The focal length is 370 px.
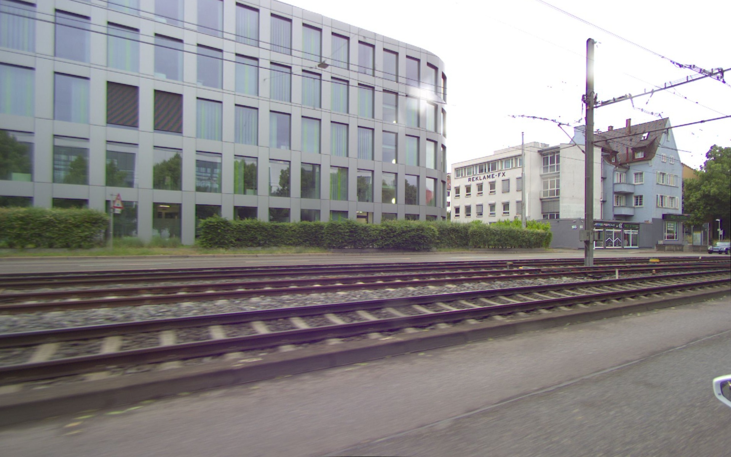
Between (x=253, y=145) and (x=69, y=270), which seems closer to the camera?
(x=69, y=270)

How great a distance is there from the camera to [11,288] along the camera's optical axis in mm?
7940

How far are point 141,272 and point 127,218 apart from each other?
591 inches

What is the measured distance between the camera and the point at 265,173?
27.9 metres

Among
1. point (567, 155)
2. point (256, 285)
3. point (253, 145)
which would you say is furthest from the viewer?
point (567, 155)

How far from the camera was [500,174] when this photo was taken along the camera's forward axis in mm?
53161

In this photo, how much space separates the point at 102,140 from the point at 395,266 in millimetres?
20412

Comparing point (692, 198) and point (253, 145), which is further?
point (692, 198)

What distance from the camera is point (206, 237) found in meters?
20.7

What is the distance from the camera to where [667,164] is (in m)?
53.4

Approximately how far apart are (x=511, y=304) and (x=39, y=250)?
19.4m

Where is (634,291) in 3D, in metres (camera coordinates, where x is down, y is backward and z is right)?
(1.41, -9.16, 6.52)

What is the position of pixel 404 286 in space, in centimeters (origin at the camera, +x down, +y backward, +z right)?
(133, -932, 89)

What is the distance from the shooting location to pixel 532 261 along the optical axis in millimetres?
17830

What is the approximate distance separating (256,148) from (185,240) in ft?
26.2

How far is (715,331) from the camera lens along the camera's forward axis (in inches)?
231

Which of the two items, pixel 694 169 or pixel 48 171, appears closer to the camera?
pixel 48 171

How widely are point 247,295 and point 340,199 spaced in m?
23.5

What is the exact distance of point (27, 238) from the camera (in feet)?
55.5

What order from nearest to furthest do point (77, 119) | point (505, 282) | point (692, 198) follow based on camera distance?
point (505, 282), point (77, 119), point (692, 198)

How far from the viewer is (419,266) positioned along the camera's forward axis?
1457 centimetres

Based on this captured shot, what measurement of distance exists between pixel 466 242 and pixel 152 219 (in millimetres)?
22847

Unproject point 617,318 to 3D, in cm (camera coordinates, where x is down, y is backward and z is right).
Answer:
(146, -651, 432)
